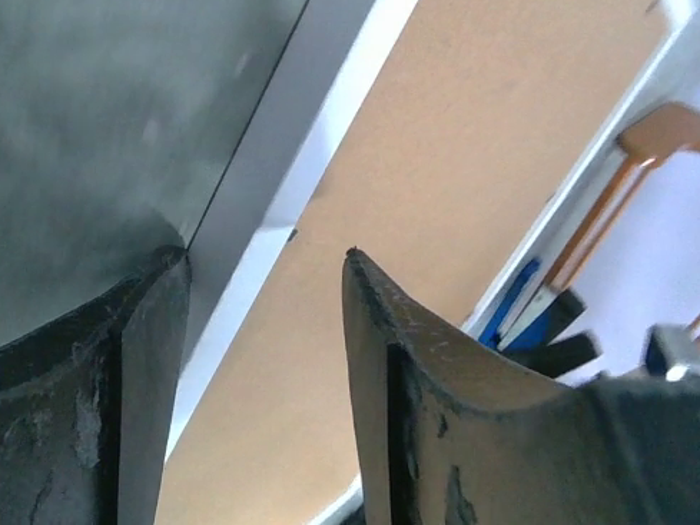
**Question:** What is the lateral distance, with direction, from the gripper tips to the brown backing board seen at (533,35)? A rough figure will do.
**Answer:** right 93mm

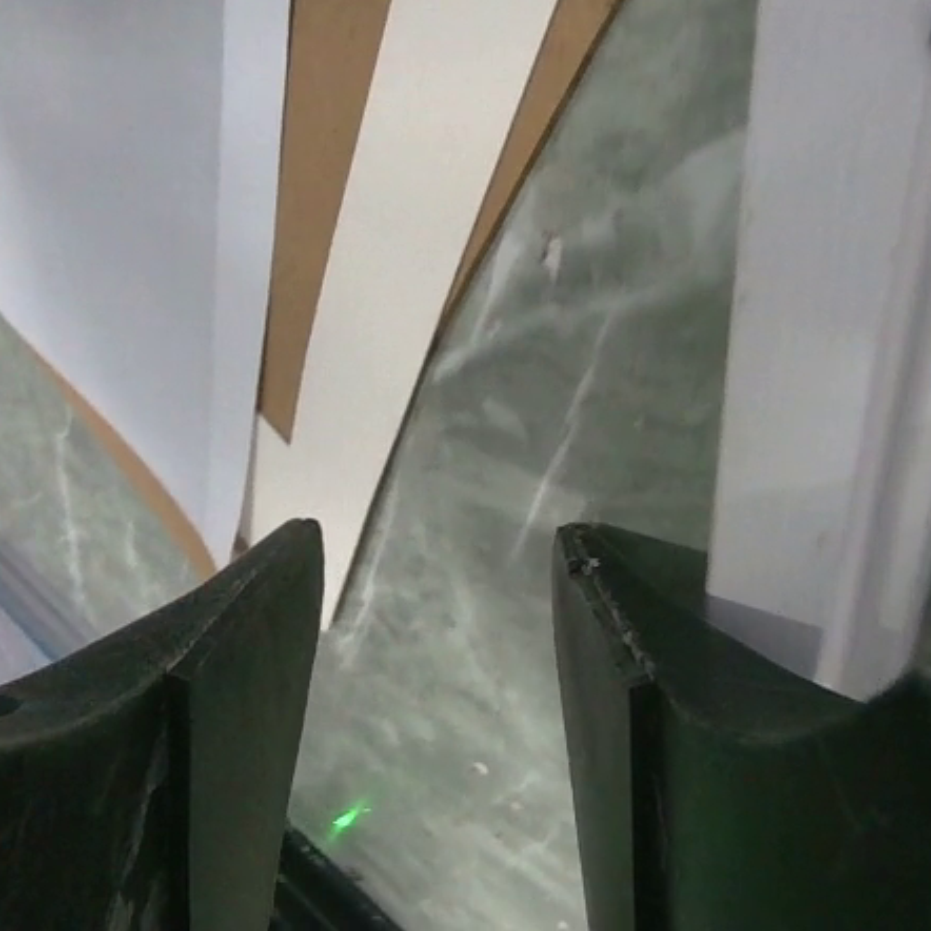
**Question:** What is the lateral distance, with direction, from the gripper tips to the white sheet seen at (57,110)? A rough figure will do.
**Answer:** left 90mm

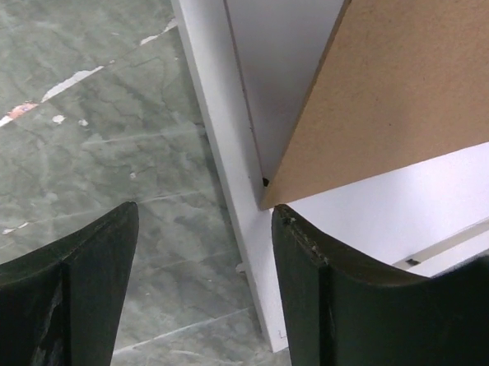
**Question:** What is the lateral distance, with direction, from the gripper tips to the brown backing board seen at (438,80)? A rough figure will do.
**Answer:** right 89mm

